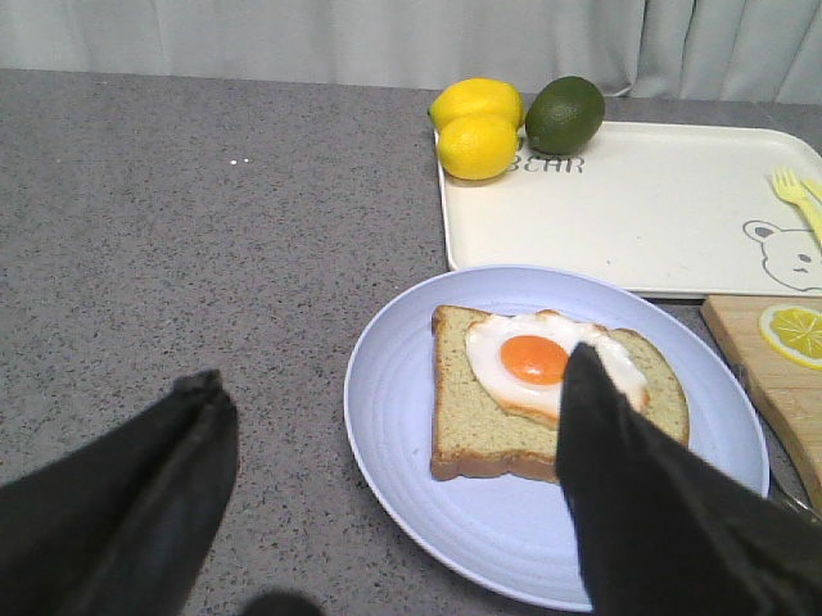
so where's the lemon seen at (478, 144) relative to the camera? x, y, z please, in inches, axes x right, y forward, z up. (2.2, 21.1, 4.5)
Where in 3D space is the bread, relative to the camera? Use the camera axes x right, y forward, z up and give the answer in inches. (1.4, 12.9, -3.3)
